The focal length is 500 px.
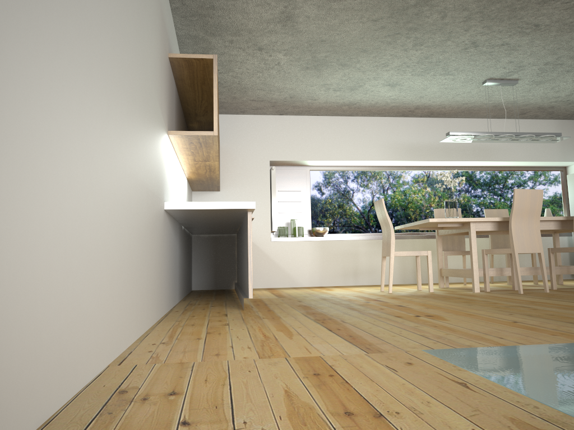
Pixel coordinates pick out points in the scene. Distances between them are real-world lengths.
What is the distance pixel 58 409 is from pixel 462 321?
220cm

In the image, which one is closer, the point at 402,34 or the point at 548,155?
the point at 402,34

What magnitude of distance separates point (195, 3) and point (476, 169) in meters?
5.47

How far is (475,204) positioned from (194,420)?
7.41 meters

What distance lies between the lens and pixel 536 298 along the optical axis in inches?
167

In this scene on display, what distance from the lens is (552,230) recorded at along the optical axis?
220 inches

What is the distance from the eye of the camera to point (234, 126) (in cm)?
704

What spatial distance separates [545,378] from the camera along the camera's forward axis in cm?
146

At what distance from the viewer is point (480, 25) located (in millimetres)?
4514

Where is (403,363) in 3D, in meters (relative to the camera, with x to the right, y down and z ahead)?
(0.40, 0.56, 1.71)

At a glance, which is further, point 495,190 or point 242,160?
point 495,190

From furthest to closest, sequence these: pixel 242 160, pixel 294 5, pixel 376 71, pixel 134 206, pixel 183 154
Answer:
pixel 242 160, pixel 376 71, pixel 183 154, pixel 294 5, pixel 134 206

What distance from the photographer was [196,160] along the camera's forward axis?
4.80 metres

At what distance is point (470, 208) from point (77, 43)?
7.29 metres

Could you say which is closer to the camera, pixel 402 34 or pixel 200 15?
pixel 200 15

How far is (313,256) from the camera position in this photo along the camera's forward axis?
6958mm

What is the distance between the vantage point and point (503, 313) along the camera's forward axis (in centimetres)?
317

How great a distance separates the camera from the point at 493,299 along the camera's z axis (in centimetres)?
417

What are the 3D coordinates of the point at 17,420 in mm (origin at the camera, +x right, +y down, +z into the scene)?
(-545, 445, 1003)

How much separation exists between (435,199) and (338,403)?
22.5 ft

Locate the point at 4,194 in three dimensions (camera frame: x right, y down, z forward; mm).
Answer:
(-541, -12, 950)

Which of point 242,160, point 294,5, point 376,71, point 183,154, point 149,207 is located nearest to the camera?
point 149,207

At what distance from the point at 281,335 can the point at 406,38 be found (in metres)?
3.41
